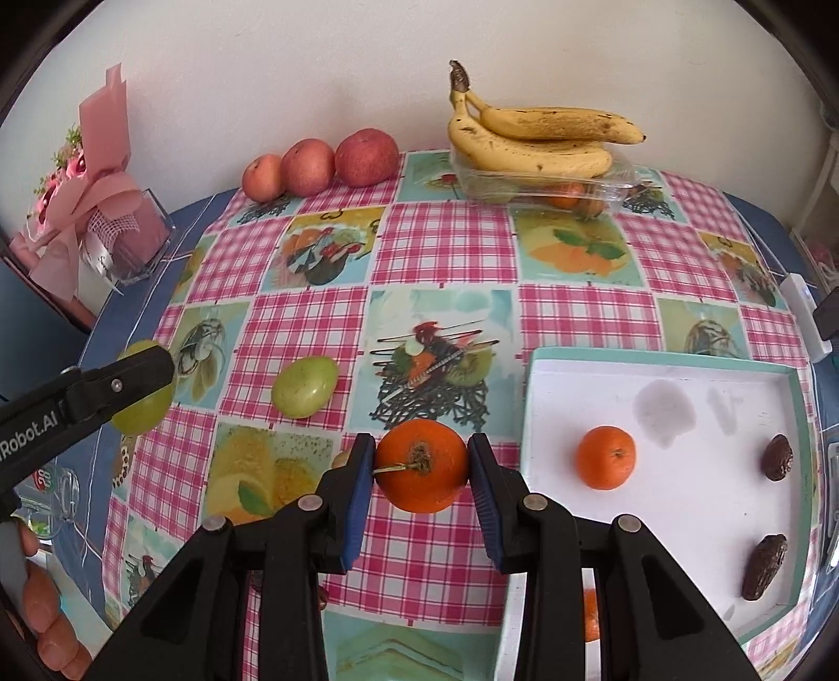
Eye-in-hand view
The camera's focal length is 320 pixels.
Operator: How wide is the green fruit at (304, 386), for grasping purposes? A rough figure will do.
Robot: The width across the green fruit at (304, 386) works out to 4 cm.
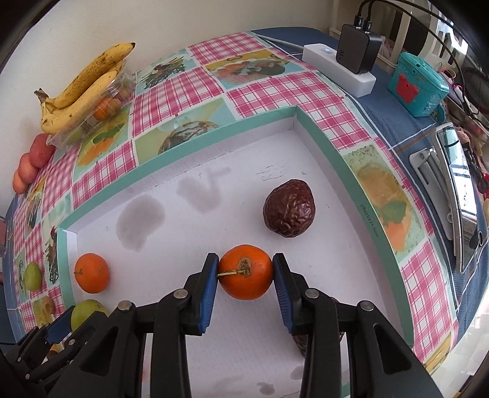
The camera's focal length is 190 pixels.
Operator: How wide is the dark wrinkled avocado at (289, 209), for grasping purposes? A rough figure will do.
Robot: The width across the dark wrinkled avocado at (289, 209) works out to 4 cm.
